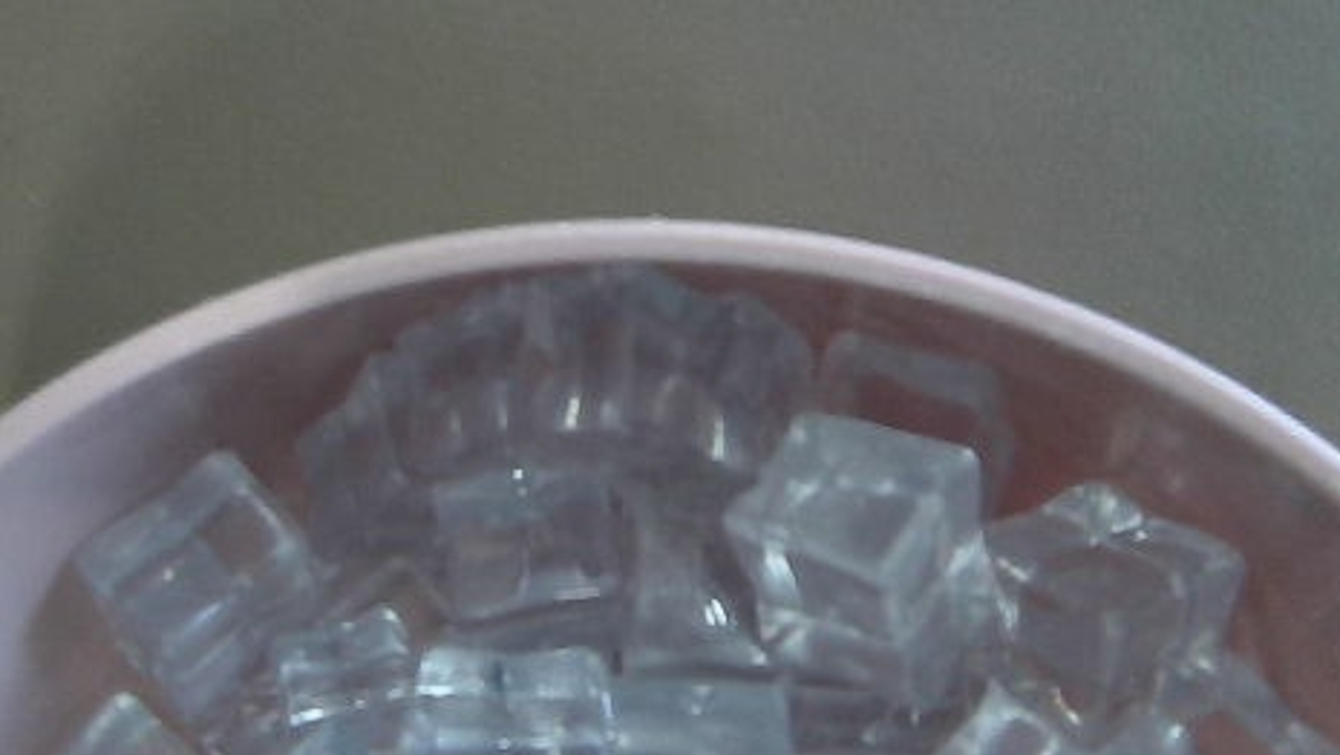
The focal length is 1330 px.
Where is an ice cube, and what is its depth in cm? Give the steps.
Location: (203, 569)
Edges: (131, 657), (292, 525)
Size in the image = sqrt((292 - 131)**2 + (657 - 525)**2) = 208 px
Real size ~ 2.7 cm
Depth = focal length * real size / size in the image = 1330 * 2.7 / 208 = 17.3 cm
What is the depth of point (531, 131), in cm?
21.5
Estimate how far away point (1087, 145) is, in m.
0.209
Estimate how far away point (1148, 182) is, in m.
0.210
